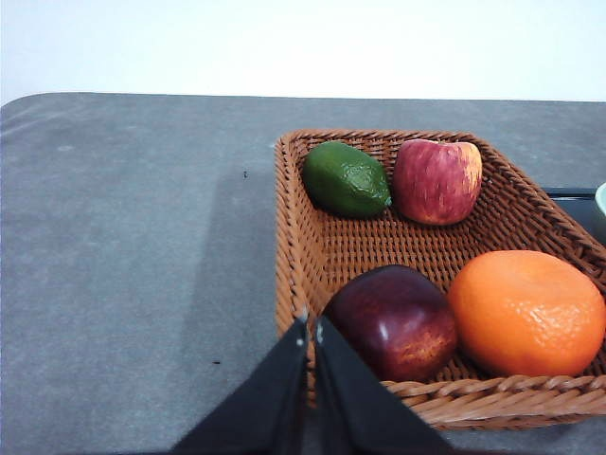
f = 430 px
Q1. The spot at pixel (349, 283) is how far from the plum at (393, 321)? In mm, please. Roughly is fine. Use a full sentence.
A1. The vector from the plum at (393, 321) to the spot at pixel (349, 283) has a length of 33 mm.

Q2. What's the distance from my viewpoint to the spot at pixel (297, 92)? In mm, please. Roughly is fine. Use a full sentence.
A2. Measured from the camera, the spot at pixel (297, 92) is 695 mm away.

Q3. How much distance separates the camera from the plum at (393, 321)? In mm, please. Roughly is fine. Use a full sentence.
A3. The plum at (393, 321) has a depth from the camera of 198 mm.

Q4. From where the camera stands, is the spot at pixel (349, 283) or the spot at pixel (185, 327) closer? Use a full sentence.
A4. Weighing the spot at pixel (349, 283) against the spot at pixel (185, 327) for camera distance, the nearer is the spot at pixel (349, 283).

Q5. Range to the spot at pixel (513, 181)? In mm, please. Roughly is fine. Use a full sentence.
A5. The spot at pixel (513, 181) has a depth from the camera of 339 mm.

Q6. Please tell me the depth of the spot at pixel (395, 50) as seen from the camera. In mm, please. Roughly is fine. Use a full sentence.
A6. Measured from the camera, the spot at pixel (395, 50) is 671 mm away.

